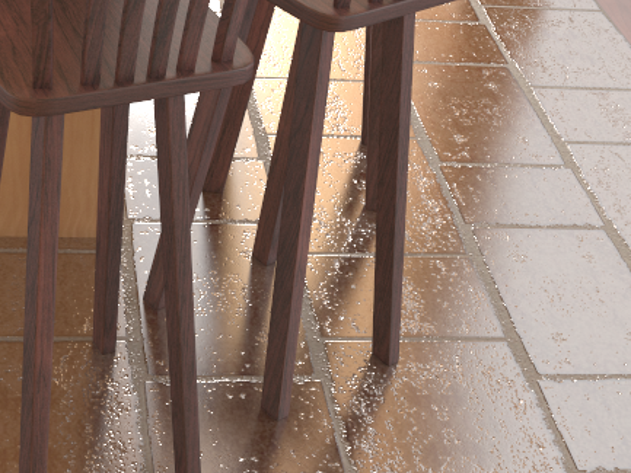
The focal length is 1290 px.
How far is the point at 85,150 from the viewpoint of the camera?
2764 millimetres

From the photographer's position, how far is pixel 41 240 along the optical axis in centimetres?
192

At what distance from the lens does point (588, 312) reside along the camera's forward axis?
2945 mm

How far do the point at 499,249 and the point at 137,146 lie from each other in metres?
0.93

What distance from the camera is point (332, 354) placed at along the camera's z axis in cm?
269

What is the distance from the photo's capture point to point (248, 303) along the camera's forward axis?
2789 mm

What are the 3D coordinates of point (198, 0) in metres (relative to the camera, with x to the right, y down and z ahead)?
(-0.16, -0.32, 1.74)

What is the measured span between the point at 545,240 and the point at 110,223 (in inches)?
48.8

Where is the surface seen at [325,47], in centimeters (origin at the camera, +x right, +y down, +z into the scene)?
(2, -31, 217)

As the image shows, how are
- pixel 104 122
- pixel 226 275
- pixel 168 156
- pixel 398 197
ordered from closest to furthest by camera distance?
pixel 168 156, pixel 104 122, pixel 398 197, pixel 226 275

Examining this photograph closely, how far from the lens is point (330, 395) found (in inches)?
102

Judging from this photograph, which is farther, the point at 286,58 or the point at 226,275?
the point at 286,58

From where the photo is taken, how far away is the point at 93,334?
8.52ft

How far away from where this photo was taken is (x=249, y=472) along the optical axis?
238 cm

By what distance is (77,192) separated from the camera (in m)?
2.82

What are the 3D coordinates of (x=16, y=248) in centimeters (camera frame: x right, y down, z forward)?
(-66, 3, 283)

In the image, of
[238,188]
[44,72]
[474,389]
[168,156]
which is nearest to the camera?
[44,72]

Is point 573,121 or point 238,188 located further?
point 573,121

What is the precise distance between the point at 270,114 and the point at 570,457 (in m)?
1.34

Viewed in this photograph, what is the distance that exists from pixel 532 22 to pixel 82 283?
1.98 m

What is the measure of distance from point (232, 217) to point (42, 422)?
1060 mm

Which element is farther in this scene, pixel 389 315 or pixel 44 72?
pixel 389 315

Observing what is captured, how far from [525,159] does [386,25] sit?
4.03 ft
